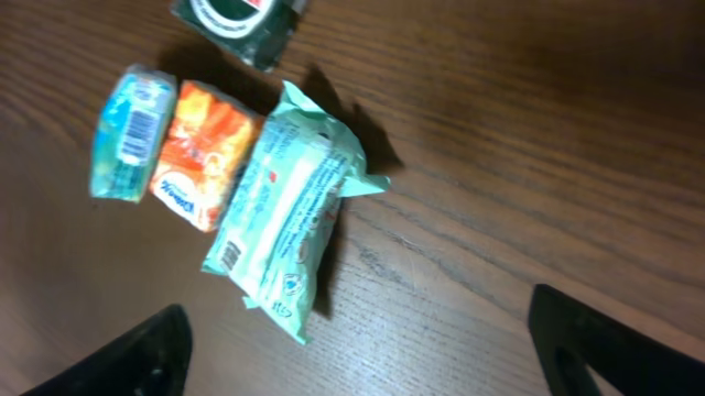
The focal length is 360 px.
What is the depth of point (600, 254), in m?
0.16
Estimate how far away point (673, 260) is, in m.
0.15
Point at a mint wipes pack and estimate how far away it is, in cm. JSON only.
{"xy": [304, 172], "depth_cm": 17.4}
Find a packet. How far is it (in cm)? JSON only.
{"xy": [214, 131], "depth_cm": 19.4}
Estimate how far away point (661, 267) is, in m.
0.15
